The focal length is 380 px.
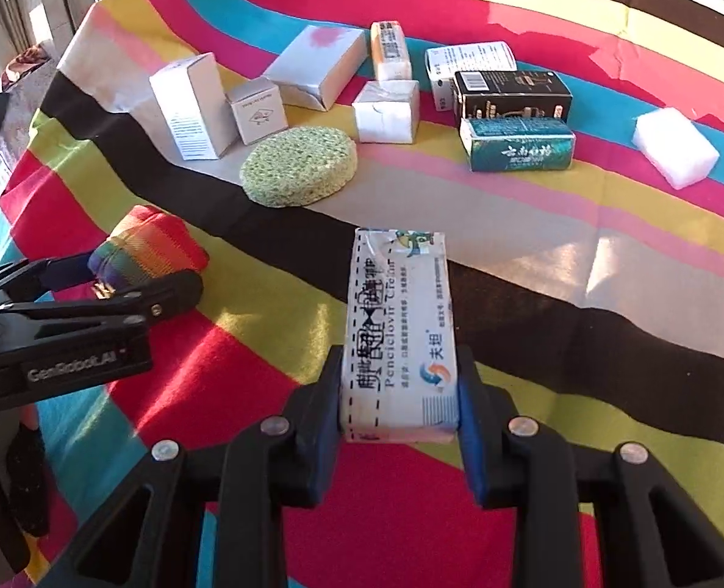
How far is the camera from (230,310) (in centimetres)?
17.7

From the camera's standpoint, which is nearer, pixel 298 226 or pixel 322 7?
pixel 298 226

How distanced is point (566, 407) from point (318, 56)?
0.32 metres

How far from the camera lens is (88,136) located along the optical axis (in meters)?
0.25

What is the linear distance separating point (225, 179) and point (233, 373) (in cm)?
15.6

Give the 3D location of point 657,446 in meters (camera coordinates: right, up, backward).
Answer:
(0.111, -0.063, -0.104)

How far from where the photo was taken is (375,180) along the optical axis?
8.86 inches

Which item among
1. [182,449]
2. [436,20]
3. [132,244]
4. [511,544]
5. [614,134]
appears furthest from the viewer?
[436,20]

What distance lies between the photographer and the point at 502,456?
0.233ft

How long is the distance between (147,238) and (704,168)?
0.35 metres

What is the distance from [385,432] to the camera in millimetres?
97

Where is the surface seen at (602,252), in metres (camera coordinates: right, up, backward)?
(0.124, 0.020, -0.165)

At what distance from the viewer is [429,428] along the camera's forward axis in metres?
0.10

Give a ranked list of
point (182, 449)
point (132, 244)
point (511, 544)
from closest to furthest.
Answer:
point (182, 449) < point (511, 544) < point (132, 244)

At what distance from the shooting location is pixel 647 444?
0.347 feet

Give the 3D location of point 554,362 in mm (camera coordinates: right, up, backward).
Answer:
(77, -29, -137)

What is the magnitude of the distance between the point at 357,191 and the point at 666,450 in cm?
21.0

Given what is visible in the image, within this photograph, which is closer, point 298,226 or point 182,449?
point 182,449

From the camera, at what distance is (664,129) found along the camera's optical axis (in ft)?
0.60

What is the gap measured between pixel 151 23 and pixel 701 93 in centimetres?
56.1

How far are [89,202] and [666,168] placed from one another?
17.52 inches

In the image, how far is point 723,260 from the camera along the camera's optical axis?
0.476ft

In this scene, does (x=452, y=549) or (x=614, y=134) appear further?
(x=614, y=134)
